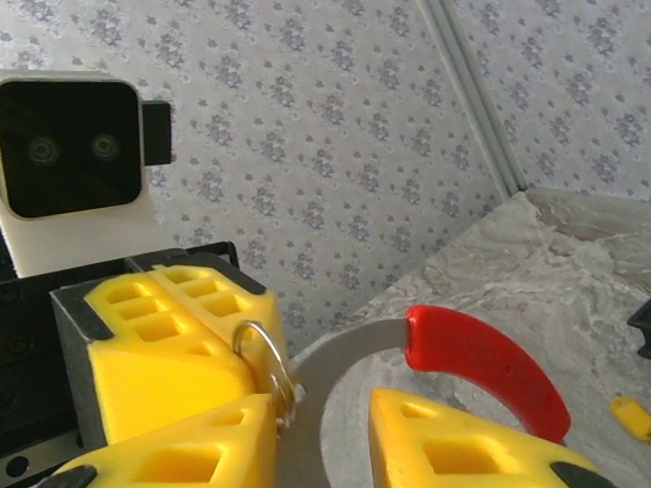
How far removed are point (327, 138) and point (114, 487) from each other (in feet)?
2.448

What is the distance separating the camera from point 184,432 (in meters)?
0.075

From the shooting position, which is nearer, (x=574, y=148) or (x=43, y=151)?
(x=43, y=151)

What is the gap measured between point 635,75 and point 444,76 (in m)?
0.311

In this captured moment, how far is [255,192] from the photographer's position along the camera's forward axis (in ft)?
2.473

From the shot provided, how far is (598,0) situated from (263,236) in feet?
1.809

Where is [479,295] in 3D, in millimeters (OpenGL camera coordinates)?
(212, -71, -664)

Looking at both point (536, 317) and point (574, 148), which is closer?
point (536, 317)

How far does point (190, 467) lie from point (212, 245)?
12.8cm

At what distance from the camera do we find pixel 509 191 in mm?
903

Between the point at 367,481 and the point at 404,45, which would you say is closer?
the point at 367,481

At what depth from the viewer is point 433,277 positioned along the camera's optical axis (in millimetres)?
760

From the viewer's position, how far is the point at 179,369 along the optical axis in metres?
0.103

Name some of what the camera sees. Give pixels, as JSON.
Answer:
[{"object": "small wire ring", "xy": [262, 358]}, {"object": "grey band", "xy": [313, 453]}]

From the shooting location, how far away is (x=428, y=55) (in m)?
0.808

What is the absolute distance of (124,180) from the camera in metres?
0.159

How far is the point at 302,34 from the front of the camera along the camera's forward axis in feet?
2.395

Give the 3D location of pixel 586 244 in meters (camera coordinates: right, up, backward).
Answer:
(0.350, 0.000, -0.642)
